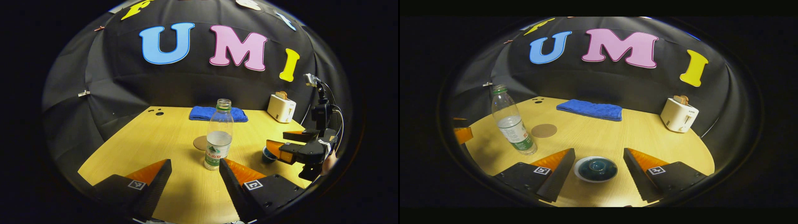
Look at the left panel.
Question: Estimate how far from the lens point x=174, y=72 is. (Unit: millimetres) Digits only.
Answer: 539

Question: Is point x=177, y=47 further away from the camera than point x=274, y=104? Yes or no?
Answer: No

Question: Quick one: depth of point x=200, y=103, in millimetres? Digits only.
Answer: 674

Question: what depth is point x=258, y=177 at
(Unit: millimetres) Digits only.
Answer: 79

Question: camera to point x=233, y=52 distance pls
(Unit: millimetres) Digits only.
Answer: 458

